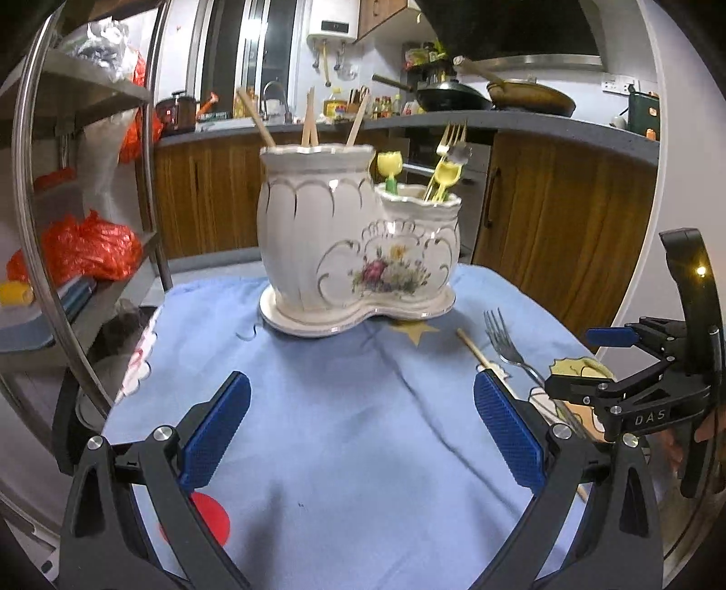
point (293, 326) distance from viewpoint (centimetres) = 21
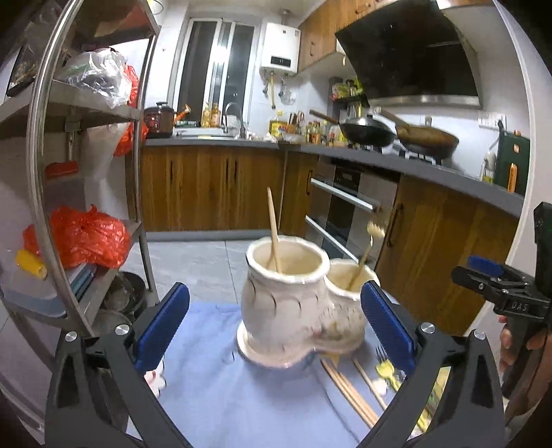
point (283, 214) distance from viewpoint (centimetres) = 163
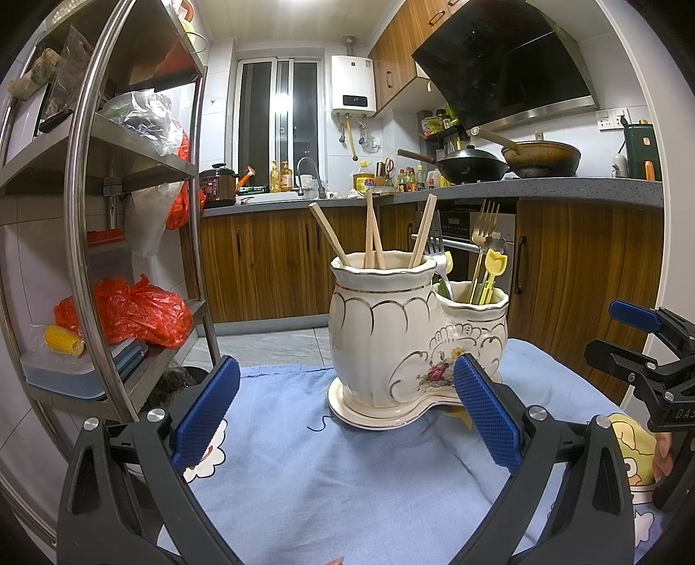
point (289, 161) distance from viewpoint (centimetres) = 199
